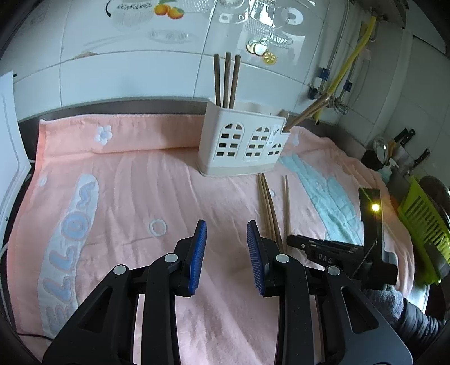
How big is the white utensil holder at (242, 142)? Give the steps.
True size ≈ 15.4 cm
Opposite edges: (241, 174), (247, 102)
Size in the image = √((247 - 241)² + (174 - 102)²) = 72 px
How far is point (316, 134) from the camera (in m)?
0.590
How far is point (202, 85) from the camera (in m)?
0.357
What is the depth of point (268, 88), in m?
0.423
